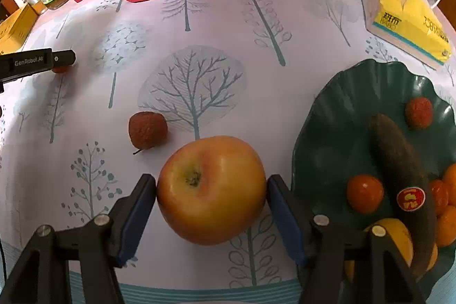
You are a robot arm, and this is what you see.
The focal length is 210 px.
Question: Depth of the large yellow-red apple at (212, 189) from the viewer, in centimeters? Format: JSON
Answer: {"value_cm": 9.8}

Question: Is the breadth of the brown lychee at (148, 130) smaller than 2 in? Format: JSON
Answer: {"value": true}

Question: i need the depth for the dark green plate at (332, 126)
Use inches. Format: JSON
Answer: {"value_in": 5.7}

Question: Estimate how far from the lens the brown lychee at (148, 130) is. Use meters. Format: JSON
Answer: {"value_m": 0.148}

